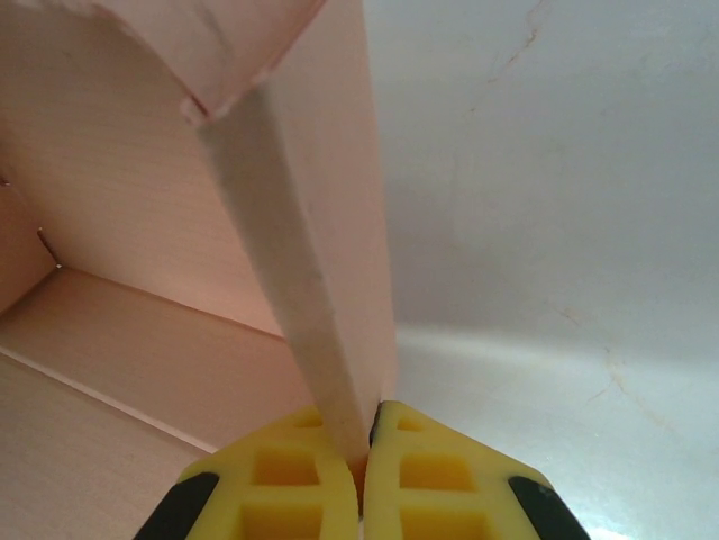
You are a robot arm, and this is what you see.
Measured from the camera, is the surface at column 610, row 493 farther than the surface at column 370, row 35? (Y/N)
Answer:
N
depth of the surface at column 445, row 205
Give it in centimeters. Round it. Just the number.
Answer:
16
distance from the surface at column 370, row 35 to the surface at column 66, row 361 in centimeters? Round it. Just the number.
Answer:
16
